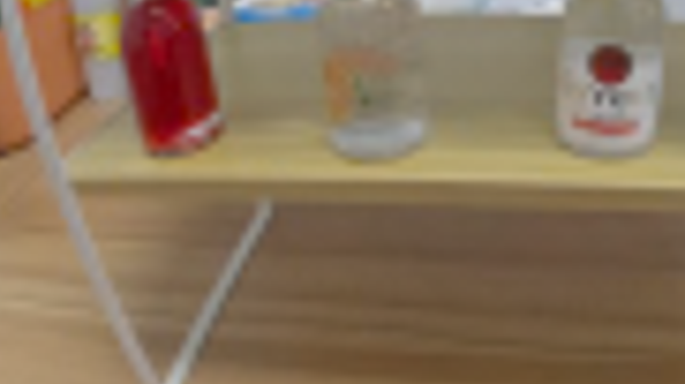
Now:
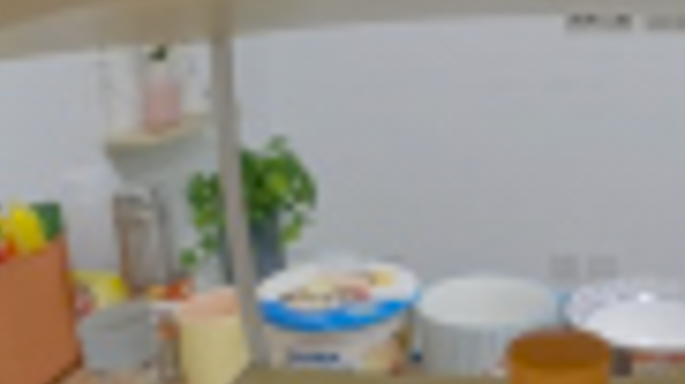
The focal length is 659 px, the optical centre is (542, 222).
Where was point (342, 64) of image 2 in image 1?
out of view
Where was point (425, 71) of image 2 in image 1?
out of view
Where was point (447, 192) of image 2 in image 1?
out of view
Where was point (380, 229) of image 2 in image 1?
out of view
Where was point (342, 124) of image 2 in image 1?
out of view
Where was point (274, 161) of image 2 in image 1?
out of view
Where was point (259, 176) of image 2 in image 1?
out of view
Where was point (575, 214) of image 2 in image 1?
out of view
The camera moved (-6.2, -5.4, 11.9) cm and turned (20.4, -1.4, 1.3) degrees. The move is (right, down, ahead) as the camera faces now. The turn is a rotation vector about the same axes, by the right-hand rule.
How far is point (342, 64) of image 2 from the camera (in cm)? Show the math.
Same point in image 1: out of view, so can't triangulate
Depth by eye ≈ 190.4 cm
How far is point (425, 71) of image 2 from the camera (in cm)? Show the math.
Same point in image 1: out of view, so can't triangulate
Depth by eye ≈ 190.4 cm
